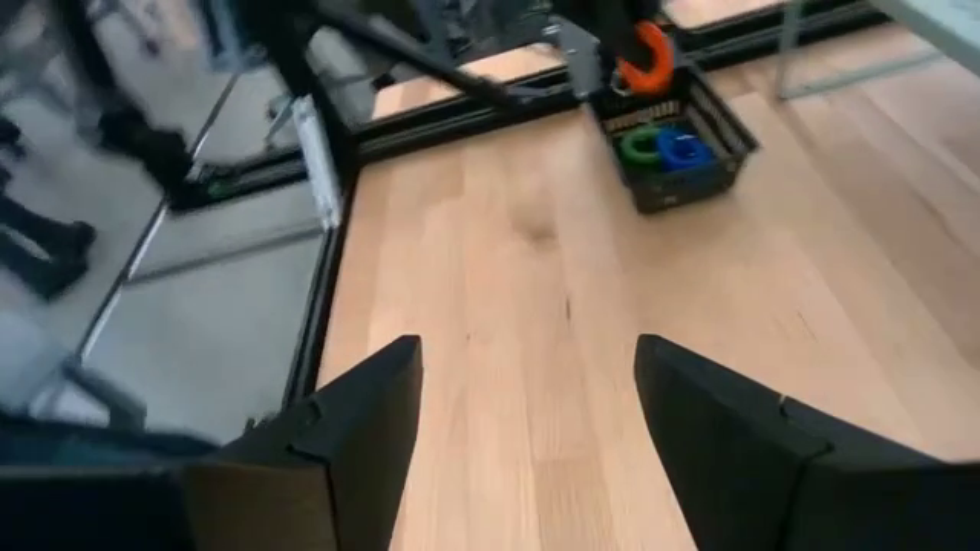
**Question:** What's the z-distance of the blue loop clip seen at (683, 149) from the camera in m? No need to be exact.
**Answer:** Approximately 0.48m

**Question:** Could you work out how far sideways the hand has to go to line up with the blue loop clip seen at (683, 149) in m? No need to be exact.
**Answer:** Right 0.18m

